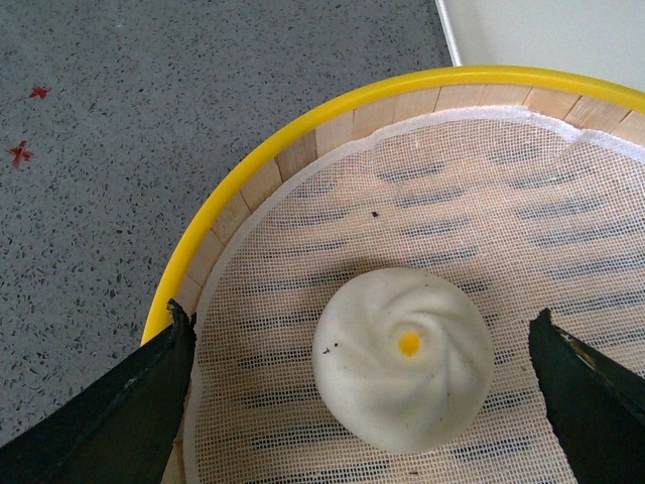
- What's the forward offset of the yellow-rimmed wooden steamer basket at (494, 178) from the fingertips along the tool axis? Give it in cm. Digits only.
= 8.4
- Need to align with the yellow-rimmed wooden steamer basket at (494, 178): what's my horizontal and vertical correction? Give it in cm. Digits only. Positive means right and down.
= +6.4, -1.0
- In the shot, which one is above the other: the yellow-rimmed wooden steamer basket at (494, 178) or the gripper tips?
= the yellow-rimmed wooden steamer basket at (494, 178)
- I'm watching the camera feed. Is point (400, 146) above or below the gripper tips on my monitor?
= above
